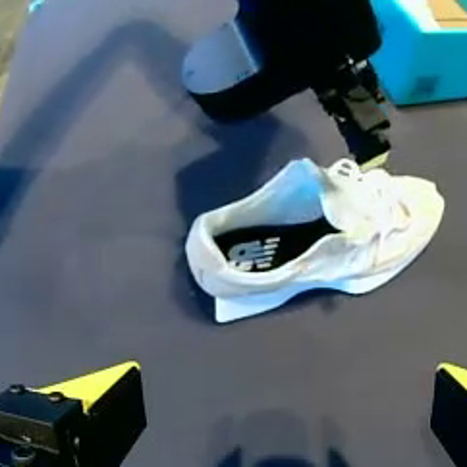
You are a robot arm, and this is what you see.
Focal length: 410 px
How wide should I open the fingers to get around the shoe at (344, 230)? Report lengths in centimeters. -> 12.6
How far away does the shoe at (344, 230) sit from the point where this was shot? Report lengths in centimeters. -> 36.8
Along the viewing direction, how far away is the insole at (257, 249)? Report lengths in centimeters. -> 41.2
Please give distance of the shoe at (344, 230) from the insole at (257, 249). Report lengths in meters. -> 0.096
